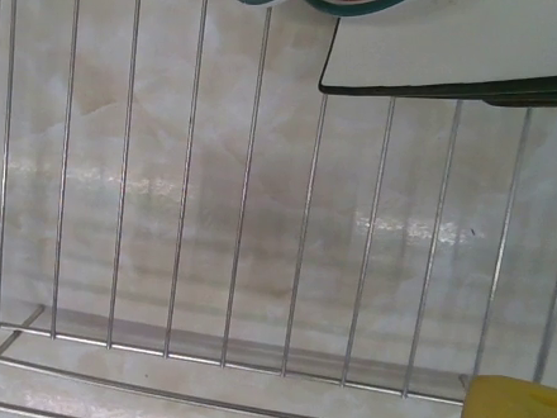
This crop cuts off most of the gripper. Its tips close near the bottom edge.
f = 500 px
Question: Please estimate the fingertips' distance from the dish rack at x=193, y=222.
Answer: ~178 millimeters

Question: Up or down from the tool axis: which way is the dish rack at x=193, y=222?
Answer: down

